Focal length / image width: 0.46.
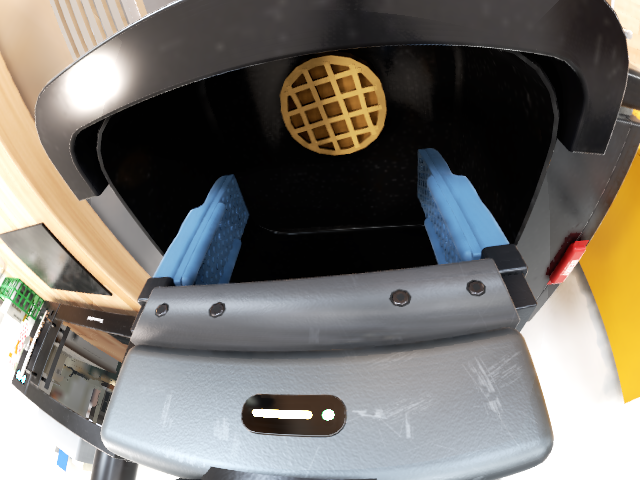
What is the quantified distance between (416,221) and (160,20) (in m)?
0.29

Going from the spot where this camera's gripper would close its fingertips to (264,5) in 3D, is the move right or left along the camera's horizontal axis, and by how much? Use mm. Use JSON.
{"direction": "left", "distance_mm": 19}

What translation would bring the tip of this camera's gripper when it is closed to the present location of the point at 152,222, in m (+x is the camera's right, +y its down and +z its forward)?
(-0.111, 0.019, 0.015)

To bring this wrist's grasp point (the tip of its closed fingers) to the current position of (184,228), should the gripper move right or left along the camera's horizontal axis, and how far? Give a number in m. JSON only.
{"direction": "left", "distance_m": 0.062}

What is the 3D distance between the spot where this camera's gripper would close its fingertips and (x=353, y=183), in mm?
133

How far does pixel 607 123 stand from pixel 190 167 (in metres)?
0.26

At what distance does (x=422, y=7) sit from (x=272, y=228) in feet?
0.96

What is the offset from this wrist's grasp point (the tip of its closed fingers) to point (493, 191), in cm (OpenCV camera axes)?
(10.8, -0.1, 1.4)

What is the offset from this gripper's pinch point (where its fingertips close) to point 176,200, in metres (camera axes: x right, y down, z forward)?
(-0.107, 0.002, 0.041)

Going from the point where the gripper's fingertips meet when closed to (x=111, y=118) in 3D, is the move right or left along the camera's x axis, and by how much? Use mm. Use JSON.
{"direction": "left", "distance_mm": 100}

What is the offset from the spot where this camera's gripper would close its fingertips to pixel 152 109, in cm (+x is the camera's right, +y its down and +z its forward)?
(-11.2, -5.4, 0.4)

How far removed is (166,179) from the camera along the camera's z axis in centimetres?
18.0

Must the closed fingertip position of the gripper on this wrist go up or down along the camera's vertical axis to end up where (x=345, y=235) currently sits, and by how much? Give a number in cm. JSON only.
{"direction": "down", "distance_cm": 2.5}

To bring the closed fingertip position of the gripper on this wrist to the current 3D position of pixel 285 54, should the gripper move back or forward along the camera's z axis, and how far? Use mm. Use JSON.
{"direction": "back", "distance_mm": 76}

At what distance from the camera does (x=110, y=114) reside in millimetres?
90

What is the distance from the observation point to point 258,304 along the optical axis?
6.7 centimetres

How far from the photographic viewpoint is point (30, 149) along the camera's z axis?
0.25 meters

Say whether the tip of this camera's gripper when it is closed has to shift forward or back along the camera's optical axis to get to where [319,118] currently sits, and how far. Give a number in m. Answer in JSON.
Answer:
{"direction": "forward", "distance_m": 0.062}

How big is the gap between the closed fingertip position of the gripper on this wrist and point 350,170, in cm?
12.4

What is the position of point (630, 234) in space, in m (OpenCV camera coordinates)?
(0.826, -0.015, 0.464)
